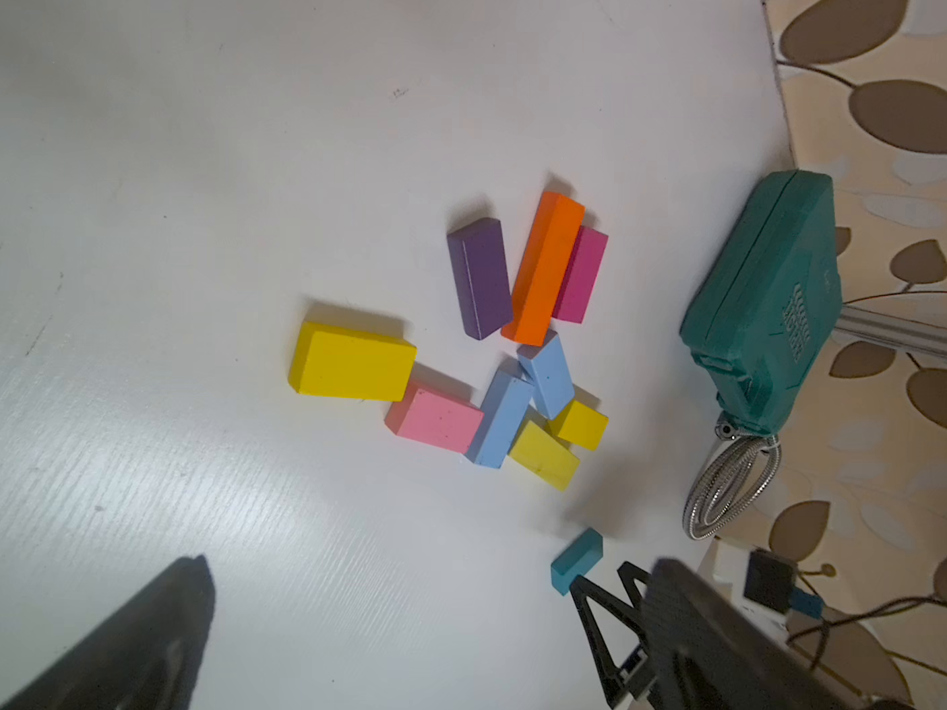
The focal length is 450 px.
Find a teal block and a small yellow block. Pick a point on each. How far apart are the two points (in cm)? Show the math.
Teal block: pixel (581, 556), depth ≈ 42.2 cm
Small yellow block: pixel (347, 363), depth ≈ 21.7 cm
Difference in the image plane ≈ 25.9 cm
Depth difference = 42.2 − 21.7 = 20.5 cm
Total distance = √(difference in the image plane² + depth difference²) = √(25.9² + 20.5²) = 33.0 cm
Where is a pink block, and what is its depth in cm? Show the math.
Pixel: (433, 419)
Edge pixels: (424, 442), (443, 394)
Size in the image = √((443 − 424)² + (442 − 394)²) = 52 px
Real size ≈ 2.9 cm
Distance = focal length × real size / size in the image = 450 × 2.9 / 52 = 25.1 cm
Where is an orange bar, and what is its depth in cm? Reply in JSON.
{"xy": [559, 217], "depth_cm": 27.6}
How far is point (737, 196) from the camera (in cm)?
42.8
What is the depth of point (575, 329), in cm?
34.0
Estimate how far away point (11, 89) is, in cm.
13.9
